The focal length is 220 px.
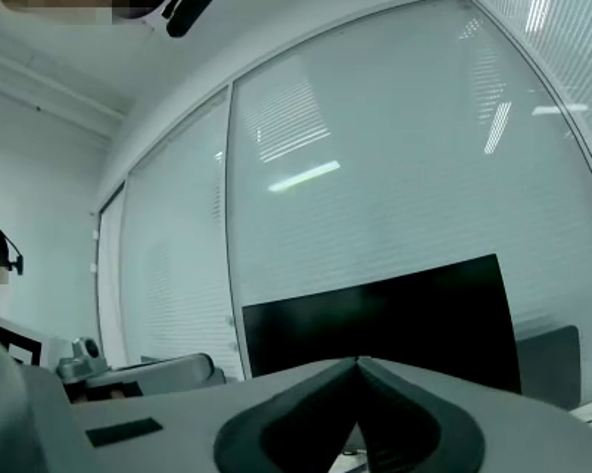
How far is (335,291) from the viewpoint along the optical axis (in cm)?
44.7

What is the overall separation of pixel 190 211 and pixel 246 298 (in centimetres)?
55.5

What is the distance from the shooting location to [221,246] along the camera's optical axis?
35.89 inches

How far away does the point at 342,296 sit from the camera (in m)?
0.43

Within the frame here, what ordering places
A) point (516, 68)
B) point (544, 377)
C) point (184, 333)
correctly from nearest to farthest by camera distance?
point (544, 377) → point (516, 68) → point (184, 333)

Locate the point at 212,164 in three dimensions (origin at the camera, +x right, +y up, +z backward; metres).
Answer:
(-0.401, 0.337, -1.053)

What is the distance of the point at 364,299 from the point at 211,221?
0.78 meters

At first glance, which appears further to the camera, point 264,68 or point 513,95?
point 264,68

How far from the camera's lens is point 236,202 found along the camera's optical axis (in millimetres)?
912

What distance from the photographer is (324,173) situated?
2.305 feet

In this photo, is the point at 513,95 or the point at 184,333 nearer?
the point at 513,95

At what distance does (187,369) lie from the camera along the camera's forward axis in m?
0.17

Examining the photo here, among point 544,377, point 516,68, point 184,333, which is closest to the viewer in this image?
point 544,377

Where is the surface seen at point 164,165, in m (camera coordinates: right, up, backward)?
(-0.850, 0.442, -1.370)

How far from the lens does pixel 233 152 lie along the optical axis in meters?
0.98

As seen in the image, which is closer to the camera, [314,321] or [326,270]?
[314,321]

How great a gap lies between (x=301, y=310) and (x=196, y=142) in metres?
1.12

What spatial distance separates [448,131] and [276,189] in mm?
591

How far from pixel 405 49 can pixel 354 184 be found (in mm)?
578

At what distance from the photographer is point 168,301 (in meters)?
1.10

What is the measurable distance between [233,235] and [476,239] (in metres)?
0.82

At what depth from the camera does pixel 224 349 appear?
0.82m

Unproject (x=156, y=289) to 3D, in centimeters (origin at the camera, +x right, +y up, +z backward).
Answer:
(-78.3, -27.8, -118.8)
